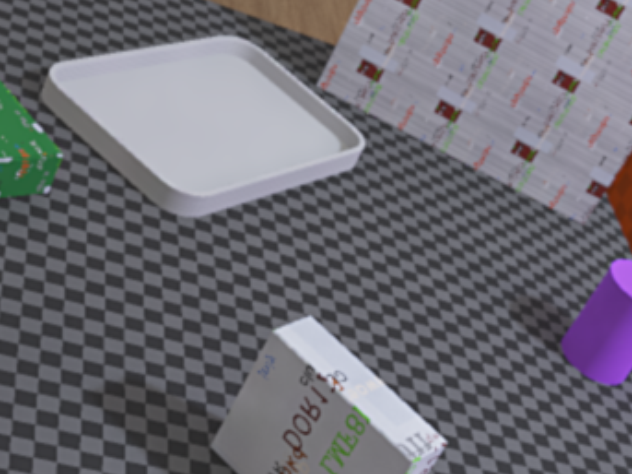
The estimated depth of the tray located at (201, 122) from the camera is 0.918 m.
Measured in 3D, the distance from the cylinder located at (618, 321) to the tray located at (201, 122) is 0.278 m.
Of pixel (400, 438) and pixel (570, 358), the more remote from the camera is pixel (570, 358).
